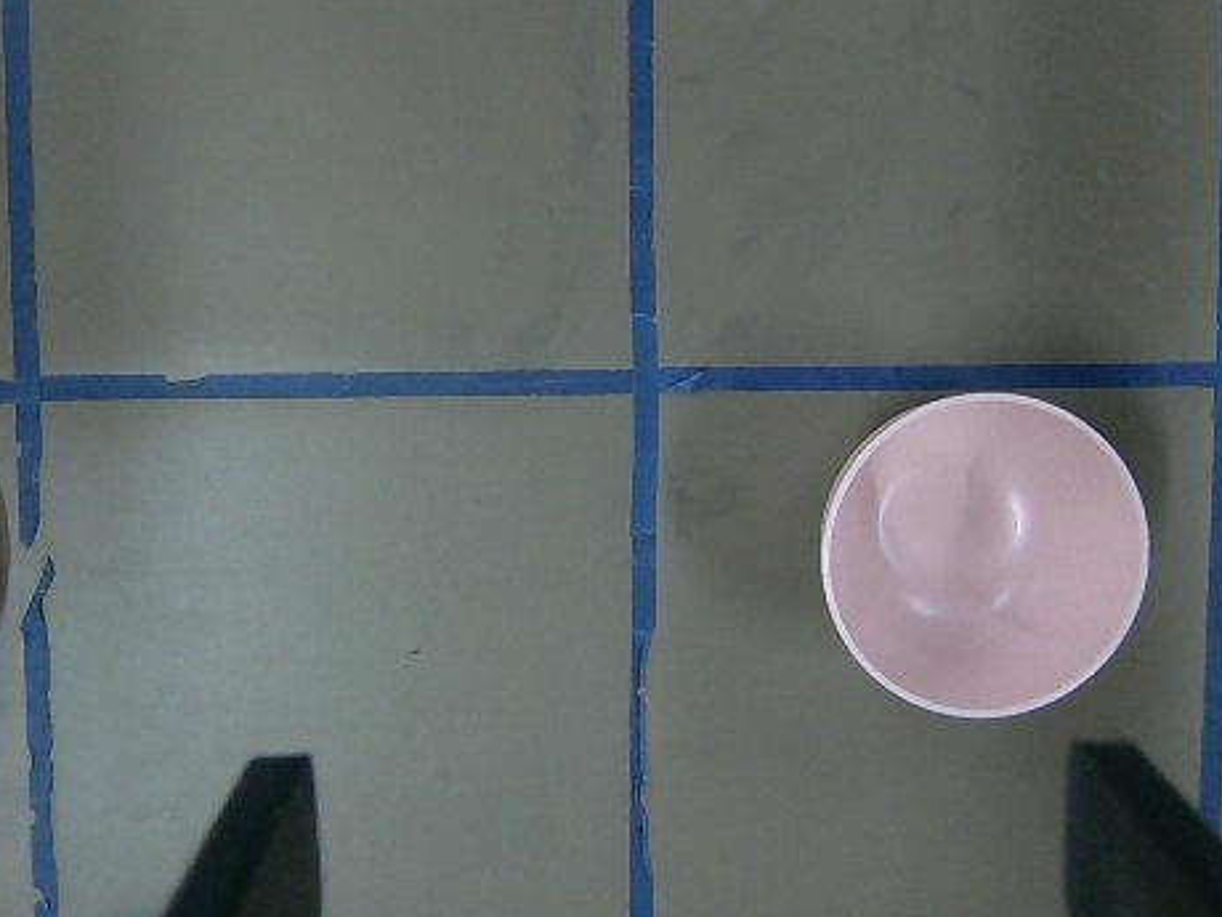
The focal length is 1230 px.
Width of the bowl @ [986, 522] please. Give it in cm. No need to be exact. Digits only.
12

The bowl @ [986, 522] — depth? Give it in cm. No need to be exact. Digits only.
50

